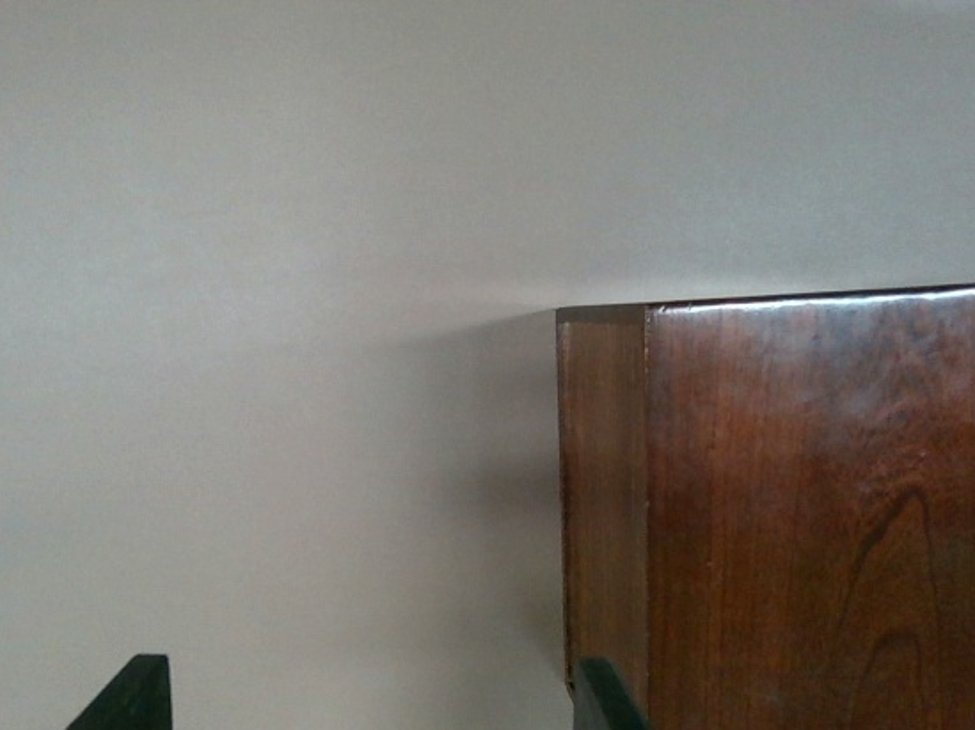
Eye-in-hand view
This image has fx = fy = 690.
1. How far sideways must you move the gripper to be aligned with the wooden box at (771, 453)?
21.3 cm to the right
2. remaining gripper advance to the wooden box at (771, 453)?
23.1 cm
